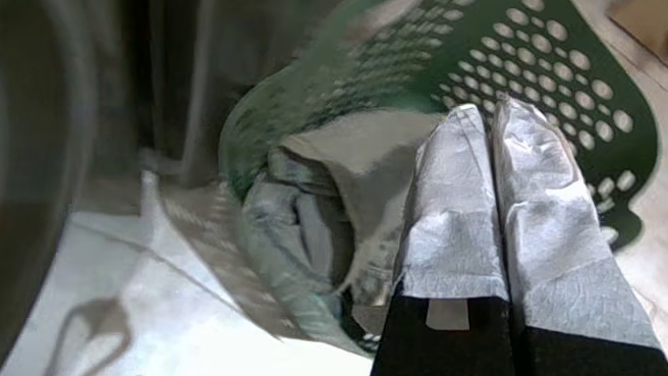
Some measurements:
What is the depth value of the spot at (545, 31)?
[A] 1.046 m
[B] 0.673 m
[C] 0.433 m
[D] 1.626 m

[B] 0.673 m

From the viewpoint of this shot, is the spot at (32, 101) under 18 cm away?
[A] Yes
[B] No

[B] No

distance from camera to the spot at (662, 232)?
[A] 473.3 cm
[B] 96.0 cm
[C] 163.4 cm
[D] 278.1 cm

[B] 96.0 cm

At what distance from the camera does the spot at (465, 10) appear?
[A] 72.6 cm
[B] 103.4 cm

[A] 72.6 cm

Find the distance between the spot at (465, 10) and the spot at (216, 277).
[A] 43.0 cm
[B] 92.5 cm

[A] 43.0 cm

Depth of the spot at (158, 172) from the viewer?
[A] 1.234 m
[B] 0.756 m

[B] 0.756 m

